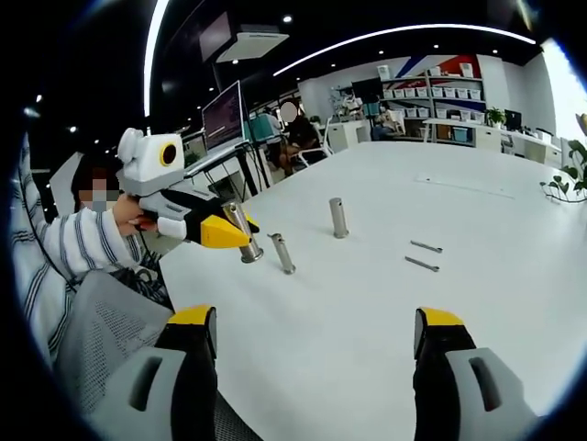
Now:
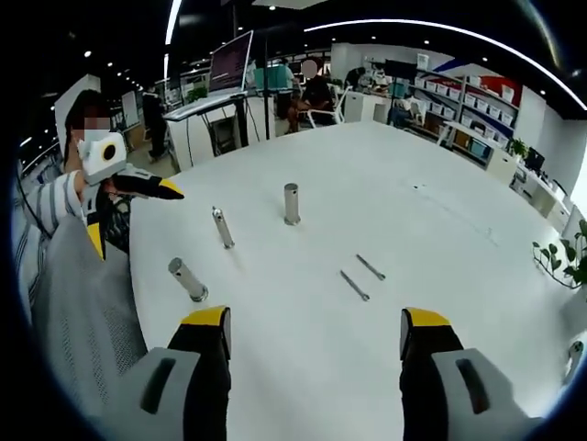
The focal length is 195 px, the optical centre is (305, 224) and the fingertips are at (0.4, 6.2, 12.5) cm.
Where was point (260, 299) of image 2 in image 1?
[343, 304]
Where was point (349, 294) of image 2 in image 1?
[422, 271]
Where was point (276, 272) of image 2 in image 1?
[348, 277]
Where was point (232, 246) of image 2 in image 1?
[293, 271]
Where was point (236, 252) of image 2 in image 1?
[299, 274]
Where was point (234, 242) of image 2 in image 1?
[295, 266]
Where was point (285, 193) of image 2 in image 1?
[331, 207]
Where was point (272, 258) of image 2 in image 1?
[339, 267]
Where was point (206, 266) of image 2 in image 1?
[275, 294]
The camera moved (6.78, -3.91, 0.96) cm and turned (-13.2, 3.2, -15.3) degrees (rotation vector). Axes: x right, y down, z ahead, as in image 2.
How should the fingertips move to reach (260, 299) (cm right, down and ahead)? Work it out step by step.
Match in image 1: (343, 304)
Lens distortion: too large to triangulate
Depth ≈ 21.4 cm
Right of the camera ≈ -5.3 cm
Down from the camera ≈ 8.9 cm
Offset = (right, down, depth) - fingertips = (-5.3, 8.9, 21.4) - (0.4, 6.2, 12.5) = (-5.7, 2.7, 8.9) cm
Between the fingers? no
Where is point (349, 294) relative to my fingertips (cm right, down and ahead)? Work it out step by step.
Match in image 1: (422, 271)
Lens distortion: too large to triangulate
Depth ≈ 22.1 cm
Right of the camera ≈ 5.4 cm
Down from the camera ≈ 8.5 cm
Offset = (right, down, depth) - fingertips = (5.4, 8.5, 22.1) - (0.4, 6.2, 12.5) = (5.0, 2.3, 9.6) cm
Between the fingers? no
